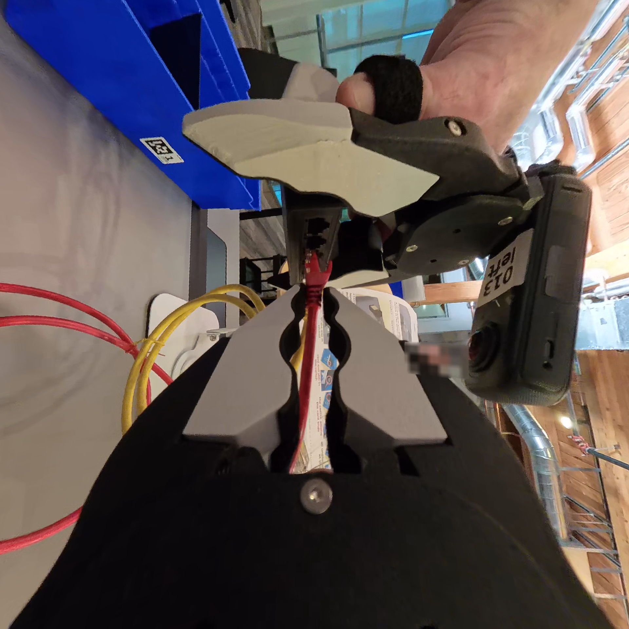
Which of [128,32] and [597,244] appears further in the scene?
[597,244]

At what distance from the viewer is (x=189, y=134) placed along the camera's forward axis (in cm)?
8.7

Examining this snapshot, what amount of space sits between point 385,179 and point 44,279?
0.886 feet

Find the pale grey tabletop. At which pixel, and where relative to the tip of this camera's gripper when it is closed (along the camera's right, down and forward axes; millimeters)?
(68, 272), offset (-216, -22, 78)

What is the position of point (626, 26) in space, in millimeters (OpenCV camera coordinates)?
(2298, -2124, 1946)

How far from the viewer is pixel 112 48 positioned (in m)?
0.210

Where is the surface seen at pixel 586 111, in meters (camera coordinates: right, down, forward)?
(2.750, -2.055, 2.667)

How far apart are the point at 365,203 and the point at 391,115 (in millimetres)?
31

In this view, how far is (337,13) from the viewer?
3877 millimetres

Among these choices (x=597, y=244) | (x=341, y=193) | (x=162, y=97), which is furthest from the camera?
(x=597, y=244)

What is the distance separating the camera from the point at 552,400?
0.102 metres

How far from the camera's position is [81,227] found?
24.5 centimetres

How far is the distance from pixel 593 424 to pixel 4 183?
369.8cm

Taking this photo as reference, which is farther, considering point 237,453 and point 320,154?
point 320,154

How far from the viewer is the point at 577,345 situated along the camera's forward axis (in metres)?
1.940

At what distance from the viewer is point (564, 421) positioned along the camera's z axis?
2.937 metres

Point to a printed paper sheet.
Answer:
(401, 316)

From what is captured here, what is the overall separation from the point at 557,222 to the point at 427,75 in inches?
3.33

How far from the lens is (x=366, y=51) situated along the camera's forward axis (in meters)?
4.389

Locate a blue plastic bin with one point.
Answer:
[142,102]
